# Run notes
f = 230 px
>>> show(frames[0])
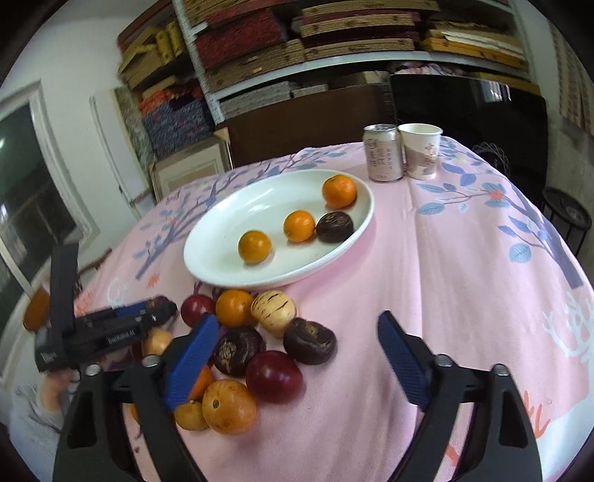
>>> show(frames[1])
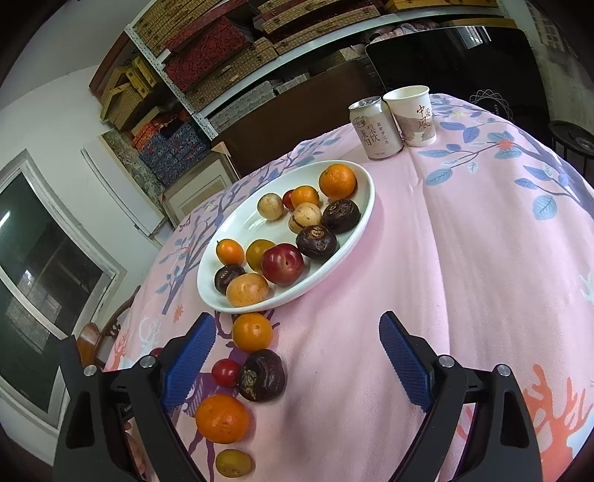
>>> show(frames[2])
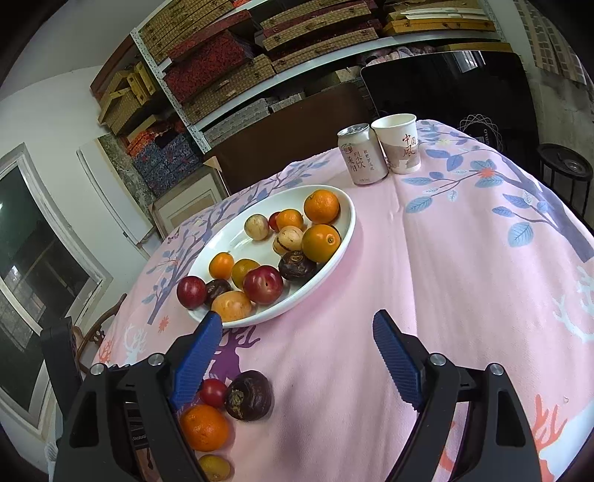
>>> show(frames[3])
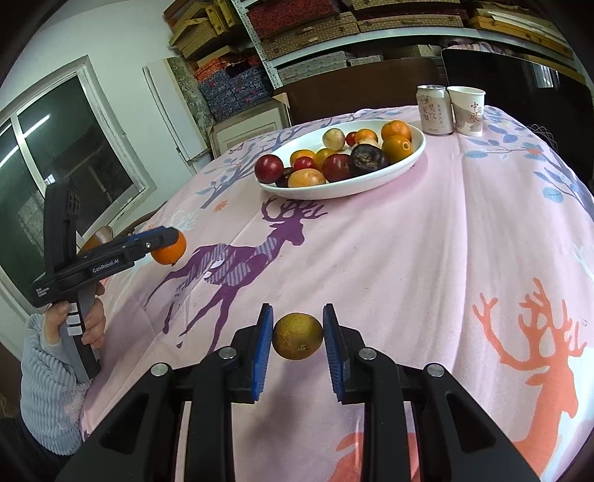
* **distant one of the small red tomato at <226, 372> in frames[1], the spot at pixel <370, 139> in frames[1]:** The spot at pixel <370, 139> in frames[1].
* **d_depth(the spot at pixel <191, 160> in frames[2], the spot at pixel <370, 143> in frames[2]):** 0.935m.
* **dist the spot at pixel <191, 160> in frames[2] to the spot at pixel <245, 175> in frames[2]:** 0.427m.
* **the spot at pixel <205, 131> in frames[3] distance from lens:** 1.401m.
